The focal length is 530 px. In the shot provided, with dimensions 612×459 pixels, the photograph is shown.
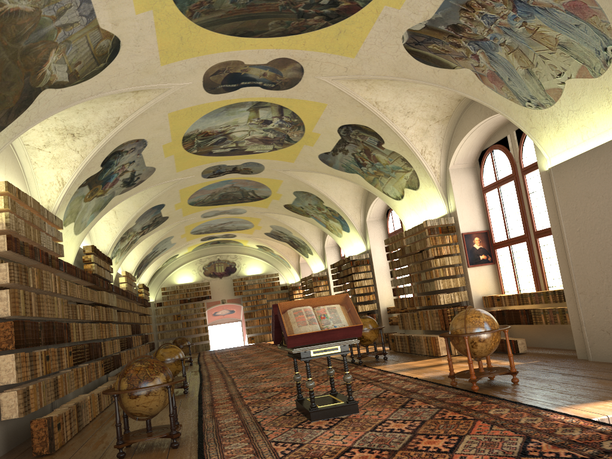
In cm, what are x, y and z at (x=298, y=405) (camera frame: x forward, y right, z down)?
(943, -13, 294)

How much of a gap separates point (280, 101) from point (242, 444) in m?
9.55

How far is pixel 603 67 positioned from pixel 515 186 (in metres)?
5.14

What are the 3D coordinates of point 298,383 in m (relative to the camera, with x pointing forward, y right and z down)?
(9.65, -0.14, 2.61)

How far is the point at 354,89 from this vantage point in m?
13.4

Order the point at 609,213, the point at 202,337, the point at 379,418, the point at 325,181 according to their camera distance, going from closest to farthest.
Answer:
the point at 379,418 → the point at 609,213 → the point at 325,181 → the point at 202,337

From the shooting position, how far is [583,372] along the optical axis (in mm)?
9468

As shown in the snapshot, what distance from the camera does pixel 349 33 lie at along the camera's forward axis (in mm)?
10978

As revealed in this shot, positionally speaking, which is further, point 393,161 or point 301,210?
point 301,210

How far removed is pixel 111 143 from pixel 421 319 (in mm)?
10133

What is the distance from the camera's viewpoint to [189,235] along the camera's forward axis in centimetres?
3196

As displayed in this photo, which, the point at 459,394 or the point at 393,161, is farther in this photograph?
the point at 393,161

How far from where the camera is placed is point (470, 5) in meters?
9.41

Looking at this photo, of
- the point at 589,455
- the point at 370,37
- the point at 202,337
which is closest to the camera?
the point at 589,455

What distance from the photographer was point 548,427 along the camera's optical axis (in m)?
6.22

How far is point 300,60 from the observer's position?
12165 mm

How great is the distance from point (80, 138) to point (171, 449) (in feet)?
26.1

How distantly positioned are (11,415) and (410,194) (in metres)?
12.6

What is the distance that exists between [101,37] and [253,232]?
82.7 feet

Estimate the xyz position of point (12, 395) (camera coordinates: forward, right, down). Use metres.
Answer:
(8.86, -4.90, 2.61)

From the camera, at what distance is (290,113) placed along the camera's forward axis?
1517 centimetres

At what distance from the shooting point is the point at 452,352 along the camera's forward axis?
47.2ft

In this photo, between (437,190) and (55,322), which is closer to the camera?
(55,322)
